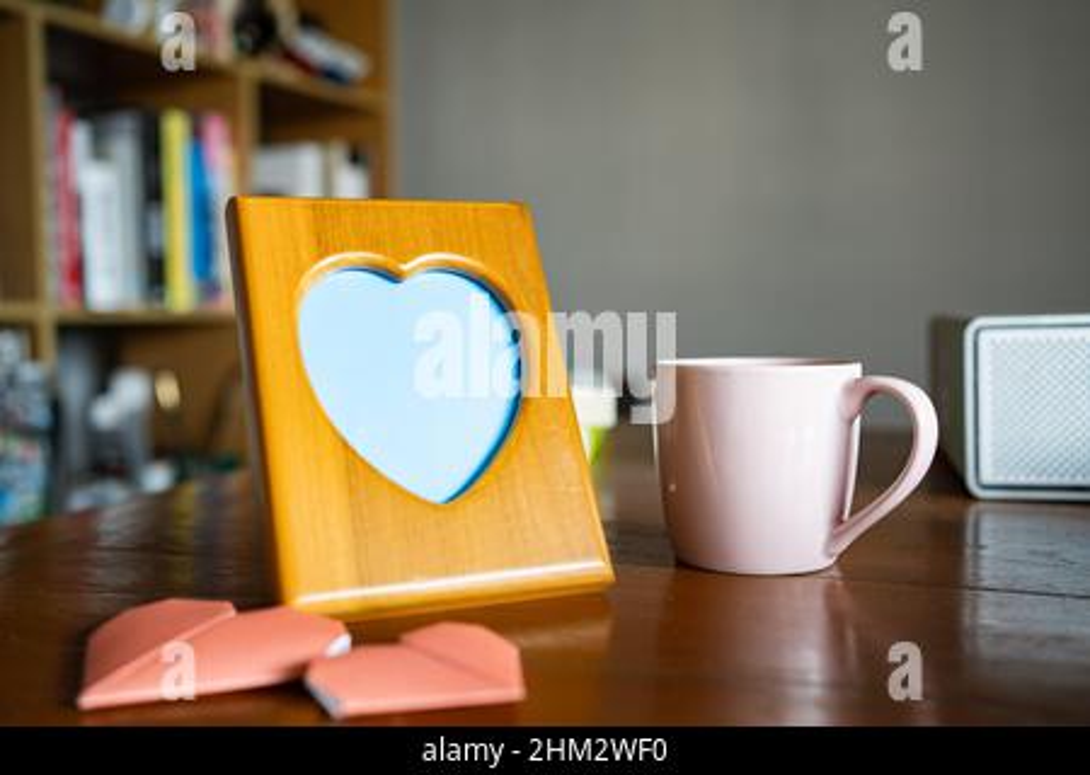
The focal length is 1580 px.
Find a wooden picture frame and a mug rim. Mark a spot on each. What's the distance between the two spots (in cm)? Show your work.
Wooden picture frame: pixel (340, 488), depth: about 61.4 cm
Mug rim: pixel (759, 364), depth: about 69.6 cm
Offset in the image plane: about 18.1 cm
Depth offset = 69.6 - 61.4 = 8.2 cm
Distance = sqrt(offset in the image plane^2 + depth offset^2) = sqrt(18.1^2 + 8.2^2) = 19.9 cm
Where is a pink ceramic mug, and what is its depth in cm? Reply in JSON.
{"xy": [773, 458], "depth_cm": 65.1}
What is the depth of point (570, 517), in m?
0.652
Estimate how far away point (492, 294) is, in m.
0.682
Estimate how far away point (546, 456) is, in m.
0.663
